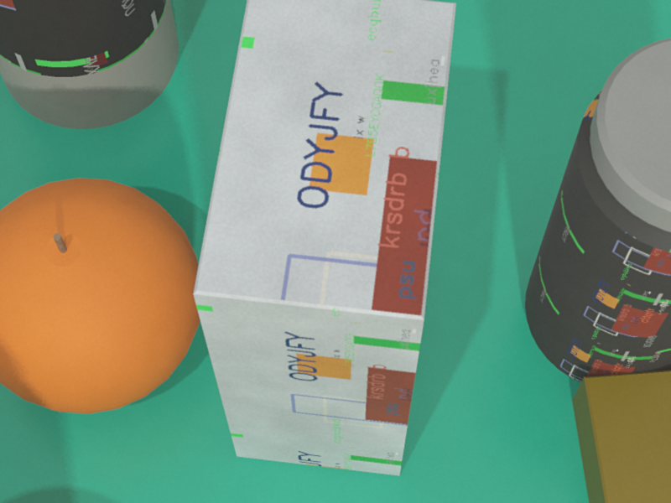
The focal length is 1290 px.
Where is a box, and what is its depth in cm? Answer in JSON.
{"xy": [325, 227], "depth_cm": 34.4}
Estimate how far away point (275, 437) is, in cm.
44.8
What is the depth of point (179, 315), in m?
0.443
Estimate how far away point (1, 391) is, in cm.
48.9
